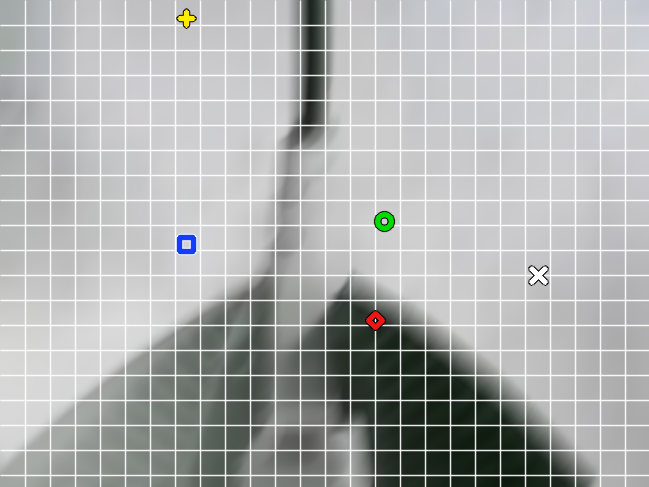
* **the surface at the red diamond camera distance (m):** 0.126
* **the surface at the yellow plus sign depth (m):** 0.199
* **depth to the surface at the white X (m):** 0.230
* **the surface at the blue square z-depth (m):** 0.211
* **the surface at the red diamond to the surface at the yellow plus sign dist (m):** 0.104
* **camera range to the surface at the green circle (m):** 0.221
